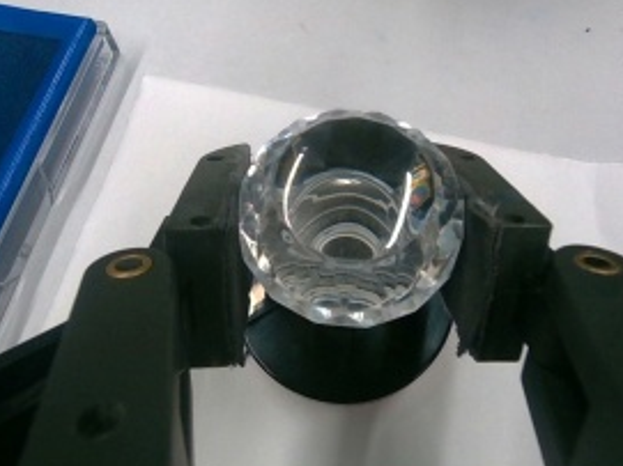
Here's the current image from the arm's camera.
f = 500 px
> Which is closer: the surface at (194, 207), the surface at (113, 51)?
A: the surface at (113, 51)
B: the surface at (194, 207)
B
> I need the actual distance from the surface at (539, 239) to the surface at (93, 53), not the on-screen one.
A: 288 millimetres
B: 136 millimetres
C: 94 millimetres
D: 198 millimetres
B
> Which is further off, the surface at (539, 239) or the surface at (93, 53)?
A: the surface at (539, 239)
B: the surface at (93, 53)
B
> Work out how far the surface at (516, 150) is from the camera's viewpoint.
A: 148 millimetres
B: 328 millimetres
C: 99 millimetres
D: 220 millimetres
A
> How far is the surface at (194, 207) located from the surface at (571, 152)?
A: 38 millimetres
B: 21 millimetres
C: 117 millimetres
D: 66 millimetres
C
